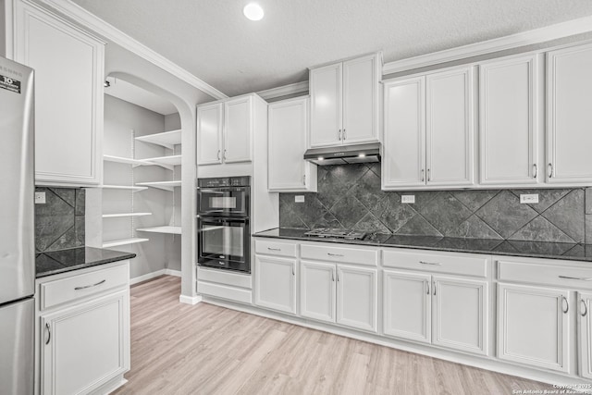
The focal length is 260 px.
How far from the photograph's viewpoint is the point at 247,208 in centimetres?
287

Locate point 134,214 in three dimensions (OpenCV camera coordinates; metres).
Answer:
(-2.25, 0.23, 3.57)

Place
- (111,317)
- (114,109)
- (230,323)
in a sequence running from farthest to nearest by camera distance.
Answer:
(114,109) > (230,323) > (111,317)

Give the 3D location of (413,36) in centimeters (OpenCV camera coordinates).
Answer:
(105, -145, 231)

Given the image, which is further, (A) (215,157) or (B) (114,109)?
(B) (114,109)

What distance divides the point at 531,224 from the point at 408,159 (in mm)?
1210

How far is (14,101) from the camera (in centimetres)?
120

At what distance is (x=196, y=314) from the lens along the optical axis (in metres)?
2.90

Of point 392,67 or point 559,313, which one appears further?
point 392,67

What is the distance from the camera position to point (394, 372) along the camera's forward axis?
1.95m

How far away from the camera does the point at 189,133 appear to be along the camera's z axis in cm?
324

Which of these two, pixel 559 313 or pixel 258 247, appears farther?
pixel 258 247

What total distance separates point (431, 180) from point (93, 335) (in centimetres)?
283

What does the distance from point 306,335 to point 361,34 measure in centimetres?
284

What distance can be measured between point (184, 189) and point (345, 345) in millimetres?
2521

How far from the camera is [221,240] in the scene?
3010 mm

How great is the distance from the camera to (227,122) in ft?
9.97

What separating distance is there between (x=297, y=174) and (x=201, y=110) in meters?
1.46

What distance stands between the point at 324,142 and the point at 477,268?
178 centimetres

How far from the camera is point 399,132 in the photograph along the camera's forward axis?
8.23 feet

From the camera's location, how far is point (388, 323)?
7.34 feet

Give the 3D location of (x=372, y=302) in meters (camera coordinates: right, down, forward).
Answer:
(0.68, 0.94, 2.29)

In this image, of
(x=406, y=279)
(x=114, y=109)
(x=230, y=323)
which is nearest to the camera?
(x=406, y=279)
